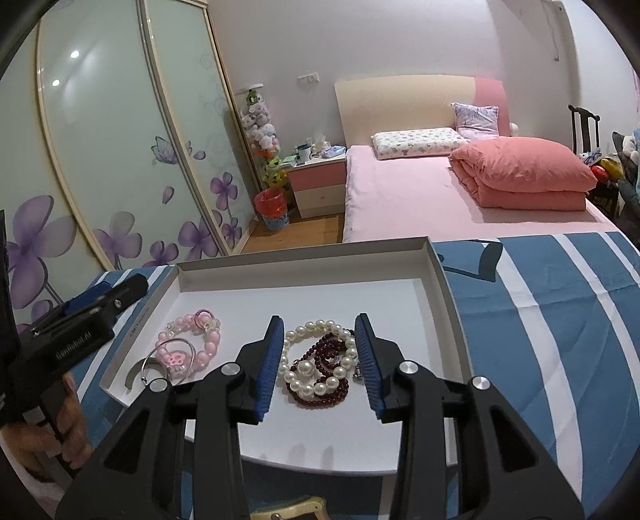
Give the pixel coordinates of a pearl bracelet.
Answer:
(307, 366)

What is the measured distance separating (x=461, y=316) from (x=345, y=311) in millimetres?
108

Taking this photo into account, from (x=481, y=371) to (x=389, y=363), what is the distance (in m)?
0.125

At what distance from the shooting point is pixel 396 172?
4.232 feet

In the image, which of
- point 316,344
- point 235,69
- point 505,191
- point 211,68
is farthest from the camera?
point 235,69

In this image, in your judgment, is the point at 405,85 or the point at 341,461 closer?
the point at 341,461

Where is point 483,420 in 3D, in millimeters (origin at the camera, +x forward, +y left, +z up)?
(47, -46, -46)

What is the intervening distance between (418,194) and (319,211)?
1.027m

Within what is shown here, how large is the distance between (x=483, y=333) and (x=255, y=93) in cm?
207.3

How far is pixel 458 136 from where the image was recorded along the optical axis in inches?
54.03

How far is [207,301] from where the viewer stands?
28.1cm

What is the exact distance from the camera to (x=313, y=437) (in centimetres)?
13.8

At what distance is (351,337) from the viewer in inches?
7.52

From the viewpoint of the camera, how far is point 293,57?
148.5cm

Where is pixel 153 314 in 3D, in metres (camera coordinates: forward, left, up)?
(0.255, 0.210, -0.069)

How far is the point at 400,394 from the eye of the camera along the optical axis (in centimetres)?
6.8

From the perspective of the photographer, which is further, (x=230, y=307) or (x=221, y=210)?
(x=221, y=210)

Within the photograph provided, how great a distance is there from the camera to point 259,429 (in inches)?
5.84
